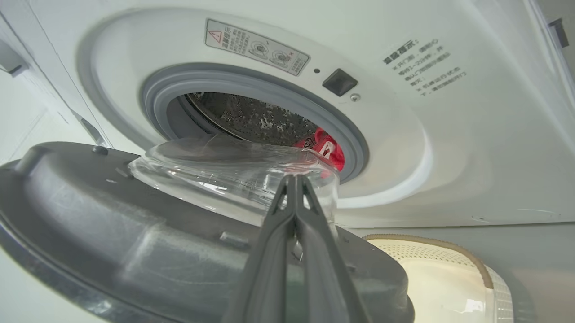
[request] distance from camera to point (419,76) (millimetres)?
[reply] 150 mm
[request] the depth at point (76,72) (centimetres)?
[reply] 23.7 cm
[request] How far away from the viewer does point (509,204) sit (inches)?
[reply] 10.7 in
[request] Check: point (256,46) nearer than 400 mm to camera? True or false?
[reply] True
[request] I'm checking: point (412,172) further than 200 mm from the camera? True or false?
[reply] True
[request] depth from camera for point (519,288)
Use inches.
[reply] 13.9 in
